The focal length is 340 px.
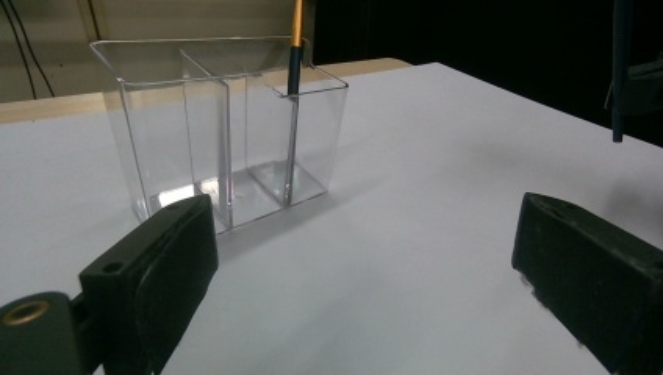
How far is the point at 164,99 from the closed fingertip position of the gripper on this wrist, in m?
0.098

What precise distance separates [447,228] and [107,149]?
0.274 meters

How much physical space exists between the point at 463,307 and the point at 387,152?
0.569 ft

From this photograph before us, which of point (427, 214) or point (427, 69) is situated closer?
point (427, 214)

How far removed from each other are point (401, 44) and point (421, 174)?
4.254 feet

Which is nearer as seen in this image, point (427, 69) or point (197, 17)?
point (427, 69)

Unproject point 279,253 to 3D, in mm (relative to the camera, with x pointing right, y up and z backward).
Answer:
(-32, -41, -209)

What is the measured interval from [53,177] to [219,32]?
147.0 cm

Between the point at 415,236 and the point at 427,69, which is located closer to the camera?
the point at 415,236

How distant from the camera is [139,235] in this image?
2.71 inches

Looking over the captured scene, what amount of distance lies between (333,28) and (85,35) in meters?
0.902

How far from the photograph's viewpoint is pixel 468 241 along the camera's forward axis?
0.805 feet

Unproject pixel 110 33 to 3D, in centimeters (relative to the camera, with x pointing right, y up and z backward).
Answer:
(-79.7, 55.4, -120.9)

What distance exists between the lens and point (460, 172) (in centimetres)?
32.3

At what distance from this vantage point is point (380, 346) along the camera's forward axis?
0.170 meters

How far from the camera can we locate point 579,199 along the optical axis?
1.036 feet

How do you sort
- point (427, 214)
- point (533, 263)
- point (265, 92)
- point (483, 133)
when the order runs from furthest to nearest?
point (483, 133) → point (427, 214) → point (265, 92) → point (533, 263)

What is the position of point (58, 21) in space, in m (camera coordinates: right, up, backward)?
(-0.877, 0.535, -1.082)

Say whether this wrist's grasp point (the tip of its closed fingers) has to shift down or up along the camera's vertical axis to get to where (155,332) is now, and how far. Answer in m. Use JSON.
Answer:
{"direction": "down", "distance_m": 0.020}

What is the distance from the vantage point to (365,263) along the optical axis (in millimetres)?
214

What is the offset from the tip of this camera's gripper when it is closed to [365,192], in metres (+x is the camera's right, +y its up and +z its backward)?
(0.017, 0.003, -0.161)

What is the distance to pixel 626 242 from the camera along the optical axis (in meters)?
0.061

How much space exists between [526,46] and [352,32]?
0.679 meters

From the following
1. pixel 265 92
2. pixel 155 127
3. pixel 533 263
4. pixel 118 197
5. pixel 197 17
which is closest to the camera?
pixel 533 263

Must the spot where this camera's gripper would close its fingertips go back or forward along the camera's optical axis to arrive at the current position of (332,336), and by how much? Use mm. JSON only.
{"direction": "forward", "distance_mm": 57}

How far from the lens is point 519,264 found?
0.267ft

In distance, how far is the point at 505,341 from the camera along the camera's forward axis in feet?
0.602
